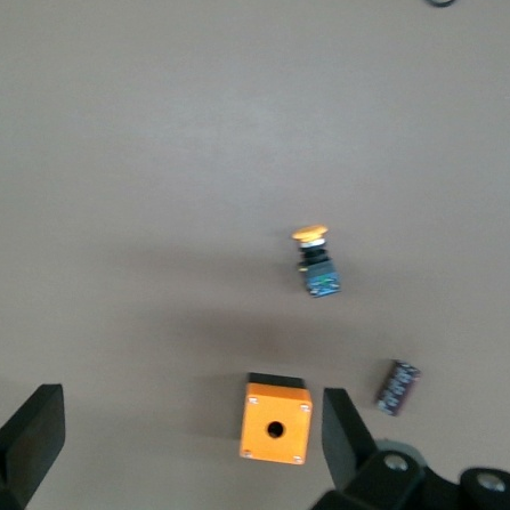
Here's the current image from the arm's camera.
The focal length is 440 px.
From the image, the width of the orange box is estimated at 7.4 cm.
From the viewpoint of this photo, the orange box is 49.6 cm away.
